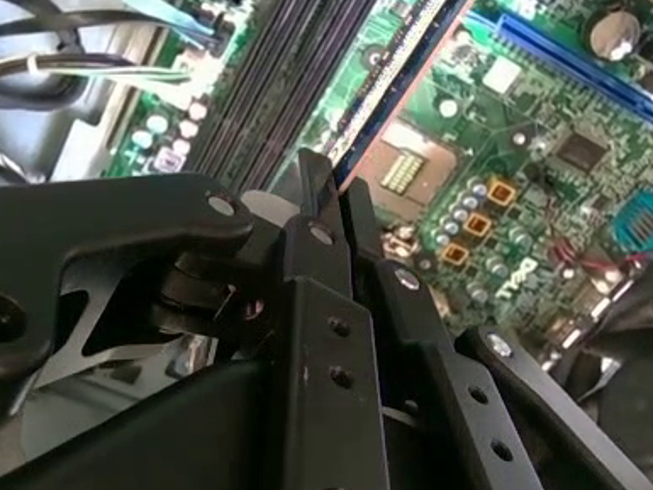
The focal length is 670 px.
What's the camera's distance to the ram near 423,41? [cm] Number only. 15.1
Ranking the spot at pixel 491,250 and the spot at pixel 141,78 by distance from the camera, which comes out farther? spot at pixel 491,250
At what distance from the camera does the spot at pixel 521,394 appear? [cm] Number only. 10.9
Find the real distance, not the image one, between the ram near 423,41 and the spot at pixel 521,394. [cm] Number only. 8.2
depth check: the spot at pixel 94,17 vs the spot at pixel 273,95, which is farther spot at pixel 273,95
